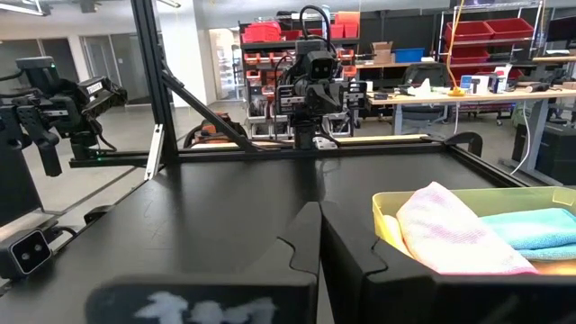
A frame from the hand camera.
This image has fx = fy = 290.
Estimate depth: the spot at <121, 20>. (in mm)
About 4281 mm

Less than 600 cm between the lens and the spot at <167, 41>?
Yes

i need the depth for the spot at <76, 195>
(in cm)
About 256.7 cm

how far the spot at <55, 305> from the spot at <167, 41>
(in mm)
About 4955 mm

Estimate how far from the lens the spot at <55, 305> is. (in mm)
About 315 mm

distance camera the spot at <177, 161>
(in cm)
About 76.6 cm

